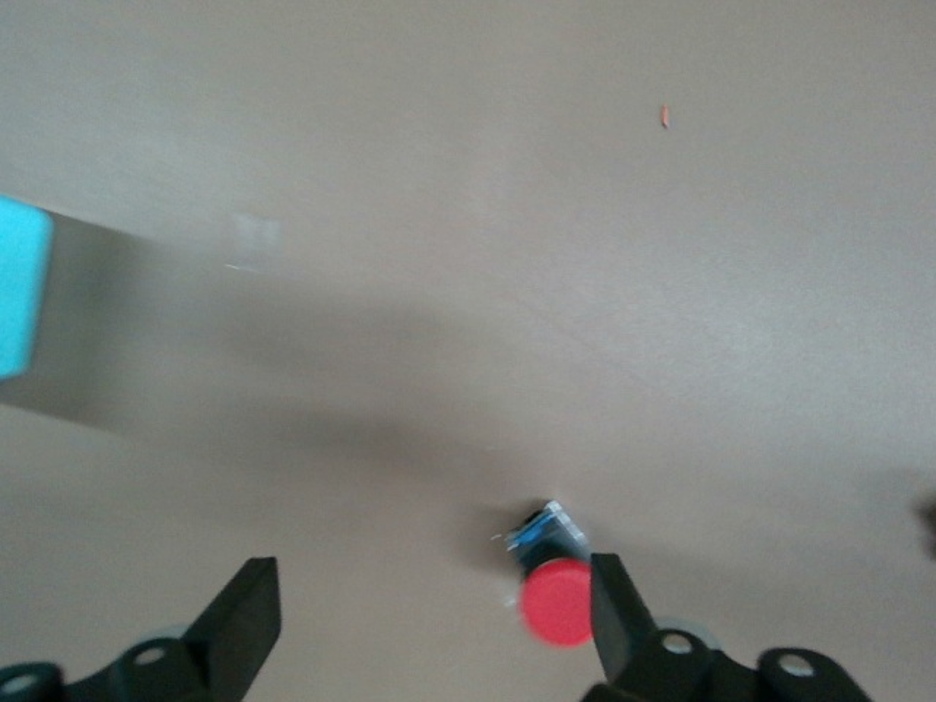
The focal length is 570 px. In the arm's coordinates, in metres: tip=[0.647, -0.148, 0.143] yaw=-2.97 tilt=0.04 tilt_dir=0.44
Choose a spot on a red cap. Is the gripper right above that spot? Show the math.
Red cap: at (557, 588)
Where the gripper would land: (464, 443)
Offset right in the picture ≈ 0.043 m
Offset up in the picture ≈ -0.044 m
Picture right, in the arm's axes = (cos(yaw), sin(yaw)) = (cos(-2.97), sin(-2.97)) = (-0.985, -0.171)
Picture up, in the arm's axes = (-sin(yaw), cos(yaw)) = (0.171, -0.985)
Move = offset right × picture right + offset up × picture up = 0.043 × (-0.985, -0.171) + (-0.044) × (0.171, -0.985) = (-0.050, 0.036) m
Goal = tip + move = (0.647, -0.148) + (-0.050, 0.036) = (0.597, -0.112) m
Length of the move = √((-0.050)² + 0.036²) = 0.062 m
Lined up (within 0.02 m)? 0.062 ≥ 0.02, so no
